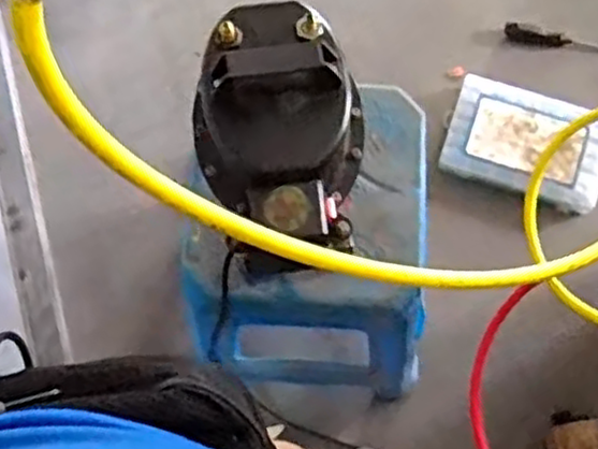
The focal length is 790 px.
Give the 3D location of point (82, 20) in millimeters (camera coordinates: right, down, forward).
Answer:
(-410, -385, 1538)

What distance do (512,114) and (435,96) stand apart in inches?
5.78

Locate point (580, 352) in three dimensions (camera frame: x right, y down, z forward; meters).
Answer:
(0.506, 0.230, 1.391)

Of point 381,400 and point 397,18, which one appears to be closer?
point 381,400

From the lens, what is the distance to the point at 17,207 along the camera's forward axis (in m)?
1.38

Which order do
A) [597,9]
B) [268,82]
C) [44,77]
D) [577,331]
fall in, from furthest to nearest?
[597,9] > [577,331] > [268,82] > [44,77]

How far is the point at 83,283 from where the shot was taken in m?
1.43

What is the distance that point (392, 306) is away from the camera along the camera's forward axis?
0.86m

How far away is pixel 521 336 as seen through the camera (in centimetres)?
139.8

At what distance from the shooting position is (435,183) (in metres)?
1.41

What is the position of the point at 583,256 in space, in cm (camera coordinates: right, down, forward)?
(20.5, 2.3, 56.0)

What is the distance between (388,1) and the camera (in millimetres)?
1594

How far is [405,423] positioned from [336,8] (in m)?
0.83

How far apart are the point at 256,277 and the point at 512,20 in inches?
36.46

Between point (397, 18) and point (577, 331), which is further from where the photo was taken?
point (397, 18)

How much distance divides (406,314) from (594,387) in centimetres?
66.6

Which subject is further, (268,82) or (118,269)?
(118,269)

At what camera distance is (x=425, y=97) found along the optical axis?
1.47 meters

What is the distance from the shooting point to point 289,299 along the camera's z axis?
870 millimetres

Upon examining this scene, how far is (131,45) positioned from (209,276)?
2.741ft

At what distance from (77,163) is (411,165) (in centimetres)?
76.8

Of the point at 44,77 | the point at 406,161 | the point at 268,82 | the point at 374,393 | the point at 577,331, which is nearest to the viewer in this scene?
the point at 44,77

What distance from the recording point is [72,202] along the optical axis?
4.806ft
